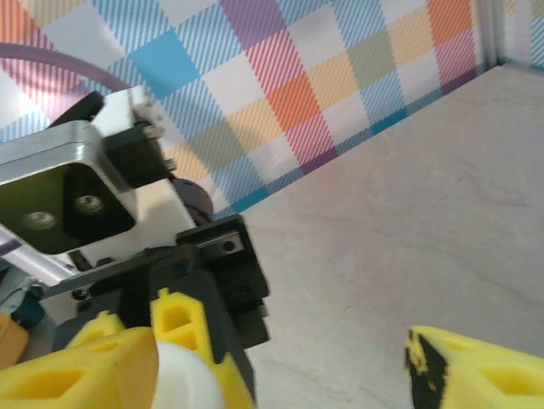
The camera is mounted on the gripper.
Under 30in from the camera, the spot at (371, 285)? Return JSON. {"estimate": true}
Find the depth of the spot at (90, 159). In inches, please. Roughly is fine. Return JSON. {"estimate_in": 5}
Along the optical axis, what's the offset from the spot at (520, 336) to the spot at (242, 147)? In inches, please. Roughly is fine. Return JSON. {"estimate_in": 15}
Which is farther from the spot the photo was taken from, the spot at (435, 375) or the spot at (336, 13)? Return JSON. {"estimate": "spot at (336, 13)"}
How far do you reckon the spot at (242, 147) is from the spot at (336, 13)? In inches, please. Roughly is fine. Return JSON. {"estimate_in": 12}
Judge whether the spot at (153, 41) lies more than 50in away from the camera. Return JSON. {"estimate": false}
